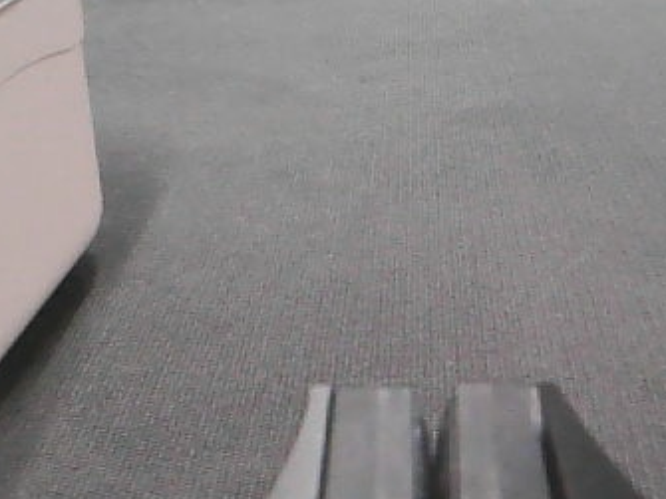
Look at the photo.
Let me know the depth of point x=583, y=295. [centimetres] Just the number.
37.8

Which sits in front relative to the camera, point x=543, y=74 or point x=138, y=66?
point x=543, y=74

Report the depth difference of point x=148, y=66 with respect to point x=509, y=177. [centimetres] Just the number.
21.8

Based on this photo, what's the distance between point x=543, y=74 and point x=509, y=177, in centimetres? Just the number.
14.9

